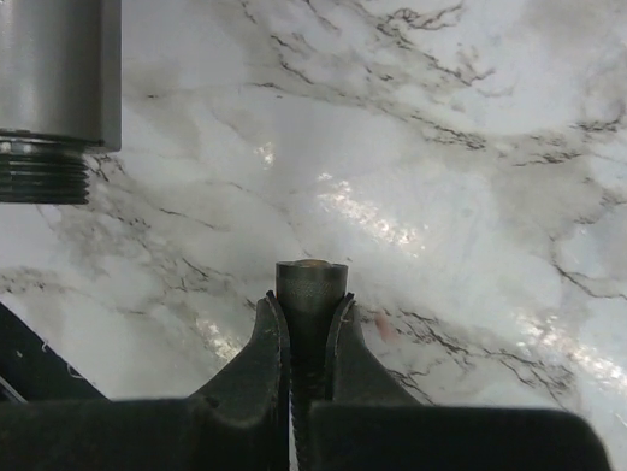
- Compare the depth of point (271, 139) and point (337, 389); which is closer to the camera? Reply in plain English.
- Point (337, 389) is closer to the camera.
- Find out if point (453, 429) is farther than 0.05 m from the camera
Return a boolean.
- False
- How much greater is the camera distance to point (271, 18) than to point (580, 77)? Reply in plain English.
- by 0.03 m
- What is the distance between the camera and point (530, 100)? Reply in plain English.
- It's roughly 0.19 m from the lens.
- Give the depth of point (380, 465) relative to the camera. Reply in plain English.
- Depth: 0.03 m.
